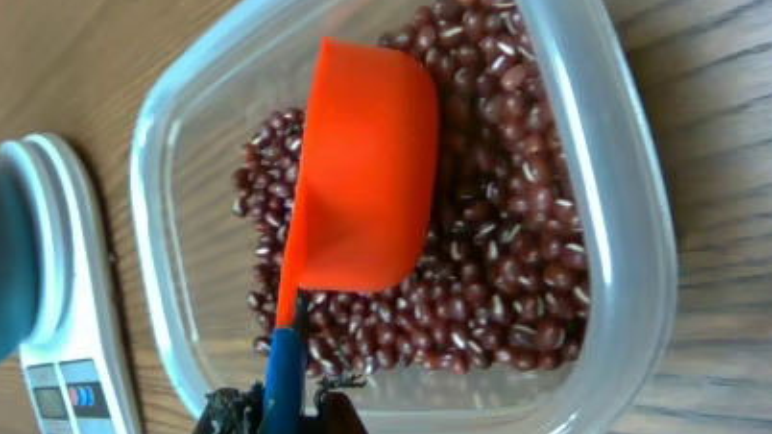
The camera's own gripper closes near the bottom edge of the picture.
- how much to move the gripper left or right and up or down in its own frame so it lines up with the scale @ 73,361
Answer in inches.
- 6 in to the left; 8 in down
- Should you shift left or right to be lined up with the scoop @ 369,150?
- right
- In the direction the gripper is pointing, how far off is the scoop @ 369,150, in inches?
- 2 in
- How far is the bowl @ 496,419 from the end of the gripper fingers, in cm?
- 5 cm
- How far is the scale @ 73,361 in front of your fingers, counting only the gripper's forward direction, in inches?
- 10 in
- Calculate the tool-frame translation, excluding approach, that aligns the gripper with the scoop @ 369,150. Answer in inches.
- 1 in to the right; 1 in up
